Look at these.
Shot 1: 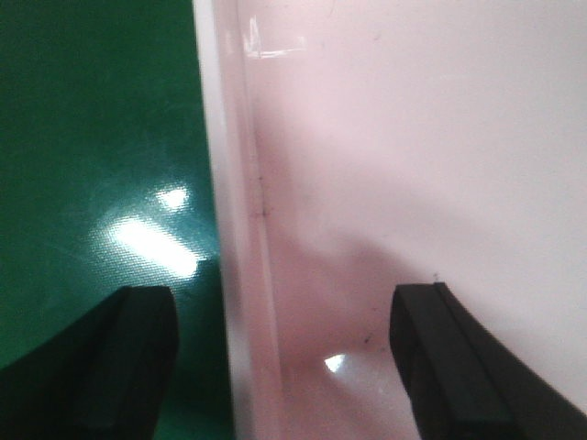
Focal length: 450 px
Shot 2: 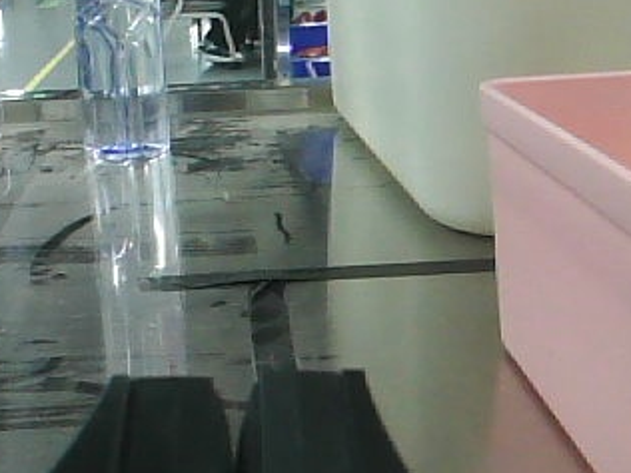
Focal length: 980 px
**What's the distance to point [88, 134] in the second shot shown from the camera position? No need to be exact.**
About 67 cm.

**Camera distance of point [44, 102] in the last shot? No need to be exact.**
About 78 cm.

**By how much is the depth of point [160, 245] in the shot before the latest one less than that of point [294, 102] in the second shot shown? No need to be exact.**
62 cm.

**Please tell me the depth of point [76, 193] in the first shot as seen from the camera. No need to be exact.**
About 20 cm.

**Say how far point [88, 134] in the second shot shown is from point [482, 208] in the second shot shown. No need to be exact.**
About 30 cm.

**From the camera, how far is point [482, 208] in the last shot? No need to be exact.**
About 48 cm.

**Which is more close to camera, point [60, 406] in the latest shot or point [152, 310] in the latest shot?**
Point [60, 406] in the latest shot.

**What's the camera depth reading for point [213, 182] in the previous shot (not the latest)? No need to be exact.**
About 19 cm.

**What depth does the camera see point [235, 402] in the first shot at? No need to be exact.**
About 17 cm.

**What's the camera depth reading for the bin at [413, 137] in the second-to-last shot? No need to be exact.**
About 20 cm.

